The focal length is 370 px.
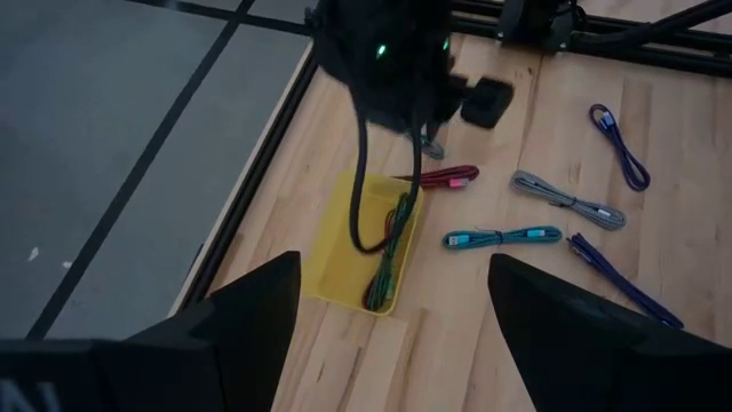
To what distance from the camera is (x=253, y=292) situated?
7.7cm

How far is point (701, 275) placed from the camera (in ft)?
1.645

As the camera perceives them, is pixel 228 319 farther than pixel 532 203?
No

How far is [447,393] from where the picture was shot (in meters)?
0.472

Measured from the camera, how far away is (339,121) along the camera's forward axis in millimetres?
647

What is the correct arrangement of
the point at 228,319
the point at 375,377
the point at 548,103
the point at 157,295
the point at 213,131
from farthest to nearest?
1. the point at 213,131
2. the point at 157,295
3. the point at 548,103
4. the point at 375,377
5. the point at 228,319

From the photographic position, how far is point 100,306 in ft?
4.801

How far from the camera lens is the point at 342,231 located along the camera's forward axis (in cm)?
56.7

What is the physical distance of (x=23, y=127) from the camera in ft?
6.118

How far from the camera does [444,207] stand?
56.9cm

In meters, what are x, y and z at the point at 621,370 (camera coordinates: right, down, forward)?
(0.041, 0.026, 0.060)

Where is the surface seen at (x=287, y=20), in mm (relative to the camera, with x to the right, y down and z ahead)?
(-442, -1034, 2011)

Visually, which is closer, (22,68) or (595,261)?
(595,261)

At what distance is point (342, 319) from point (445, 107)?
0.315m

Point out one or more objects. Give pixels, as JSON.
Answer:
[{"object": "green cable", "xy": [391, 245]}]

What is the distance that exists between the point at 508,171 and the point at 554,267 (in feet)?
0.528

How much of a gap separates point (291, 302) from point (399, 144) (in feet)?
1.784

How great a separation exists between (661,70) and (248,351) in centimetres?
82.6
